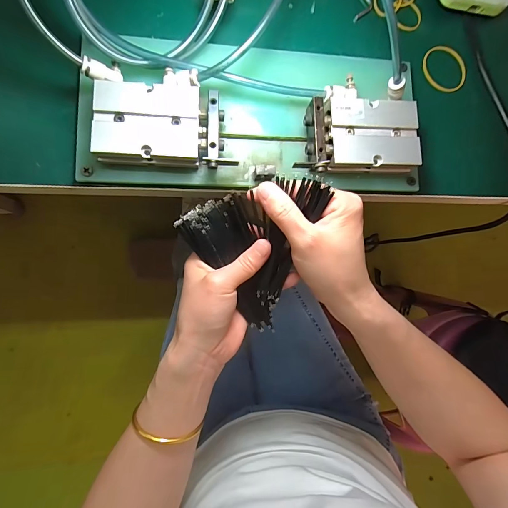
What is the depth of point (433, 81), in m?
0.29
